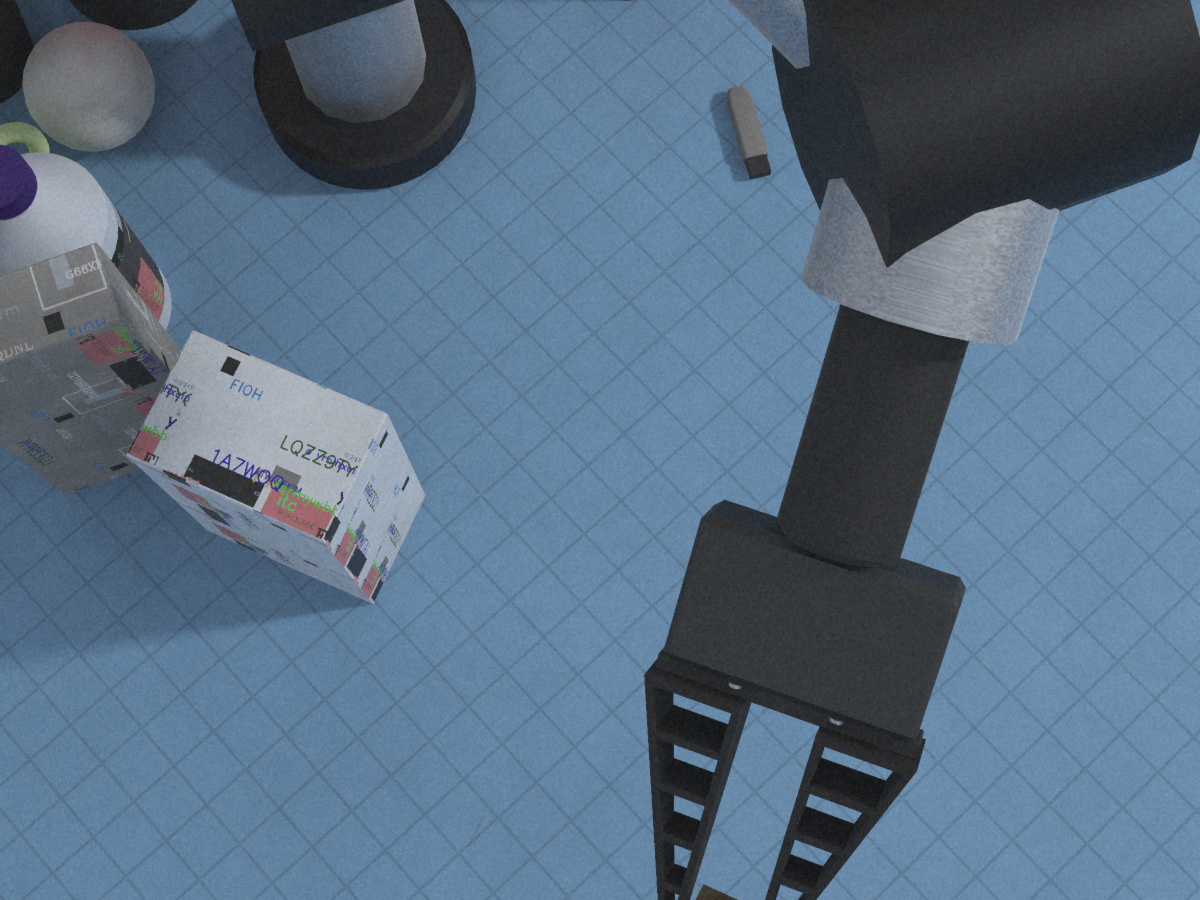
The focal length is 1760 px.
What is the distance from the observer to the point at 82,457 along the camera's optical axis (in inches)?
33.77

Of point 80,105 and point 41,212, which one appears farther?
point 80,105

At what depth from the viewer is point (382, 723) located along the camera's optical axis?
0.870m

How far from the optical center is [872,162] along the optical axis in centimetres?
47.9

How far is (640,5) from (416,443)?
27.5 centimetres

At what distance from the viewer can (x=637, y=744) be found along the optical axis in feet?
2.843

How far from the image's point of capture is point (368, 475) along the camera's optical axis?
76.3cm

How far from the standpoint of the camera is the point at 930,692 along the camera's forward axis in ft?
1.789

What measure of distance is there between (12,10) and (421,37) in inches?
8.41

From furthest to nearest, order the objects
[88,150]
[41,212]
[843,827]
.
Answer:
[88,150] → [41,212] → [843,827]

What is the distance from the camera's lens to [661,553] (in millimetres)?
891

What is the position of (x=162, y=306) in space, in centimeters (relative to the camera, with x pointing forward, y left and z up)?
(91.0, 22.6, 7.4)

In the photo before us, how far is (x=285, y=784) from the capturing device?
863 millimetres

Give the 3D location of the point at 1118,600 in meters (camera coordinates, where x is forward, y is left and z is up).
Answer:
(0.882, -0.260, -0.076)

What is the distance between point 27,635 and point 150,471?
172 millimetres

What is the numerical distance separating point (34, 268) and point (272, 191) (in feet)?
0.751

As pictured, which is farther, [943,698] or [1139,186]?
[1139,186]

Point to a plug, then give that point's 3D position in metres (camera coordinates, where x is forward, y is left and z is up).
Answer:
[748,132], at (0.939, -0.079, 0.170)
